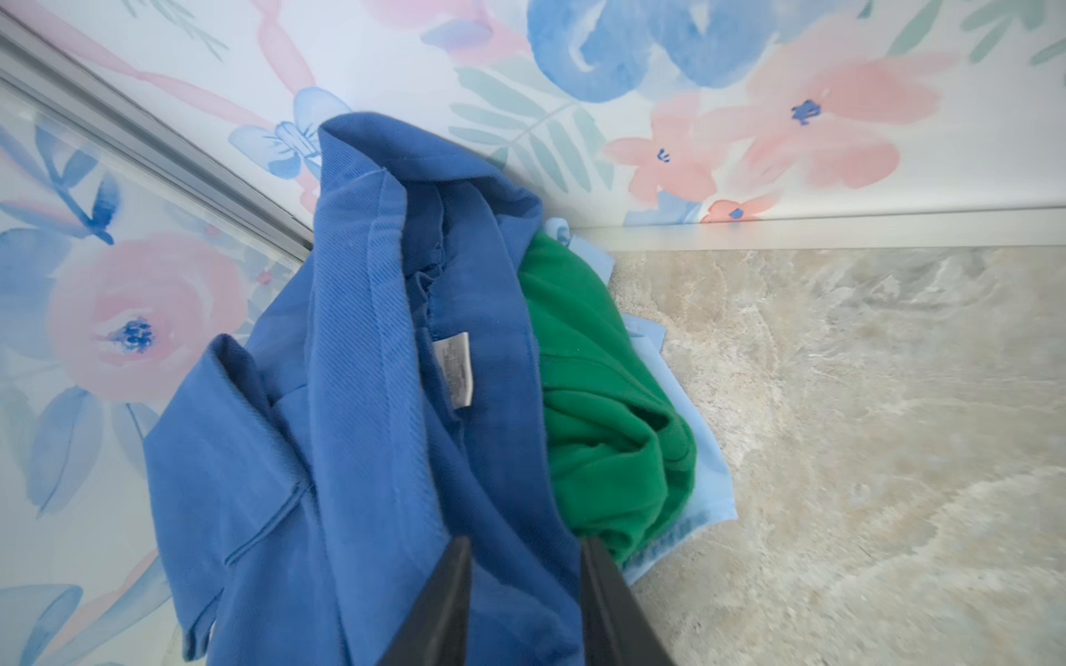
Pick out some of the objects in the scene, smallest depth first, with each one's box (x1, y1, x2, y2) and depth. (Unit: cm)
- green cloth garment: [519, 233, 696, 564]; 14.2 cm
- light blue cloth: [543, 218, 737, 585]; 17.1 cm

